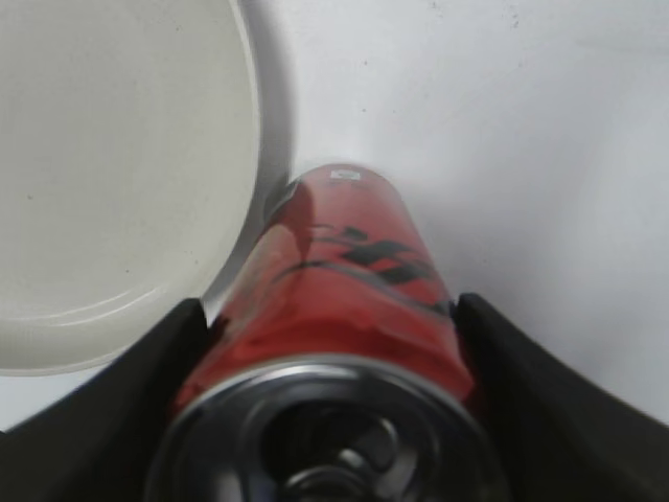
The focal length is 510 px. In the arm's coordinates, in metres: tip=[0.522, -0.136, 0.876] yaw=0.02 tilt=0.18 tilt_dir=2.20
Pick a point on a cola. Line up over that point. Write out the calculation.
Cola: at (345, 287)
Going straight down, the gripper lands at: (331, 339)
Error right in the image ≈ 0.004 m
Error up in the image ≈ 0.024 m
Image right, in the arm's axes = (cos(yaw), sin(yaw)) = (cos(0.02), sin(0.02)) = (1.000, 0.020)
Image up, in the arm's axes = (-sin(yaw), cos(yaw)) = (-0.020, 1.000)
Move = error right × image right + error up × image up = 0.004 × (1.000, 0.020) + 0.024 × (-0.020, 1.000) = (0.004, 0.024) m
Goal = tip + move = (0.522, -0.136) + (0.004, 0.024) = (0.526, -0.112) m
Distance to move = √(0.004² + 0.024²) = 0.024 m
Already lined up (within 0.02 m)? 0.024 ≥ 0.02, so no
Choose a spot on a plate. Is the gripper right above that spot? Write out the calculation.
Plate: at (115, 158)
Going straight down, the gripper lands at: (331, 339)
Error right in the image ≈ -0.093 m
Error up in the image ≈ 0.030 m
Image right, in the arm's axes = (cos(yaw), sin(yaw)) = (cos(0.02), sin(0.02)) = (1.000, 0.020)
Image up, in the arm's axes = (-sin(yaw), cos(yaw)) = (-0.020, 1.000)
Move = error right × image right + error up × image up = -0.093 × (1.000, 0.020) + 0.030 × (-0.020, 1.000) = (-0.094, 0.028) m
Goal = tip + move = (0.522, -0.136) + (-0.094, 0.028) = (0.428, -0.108) m
Distance to move = √((-0.094)² + 0.028²) = 0.098 m
Lined up (within 0.02 m)? 0.098 ≥ 0.02, so no
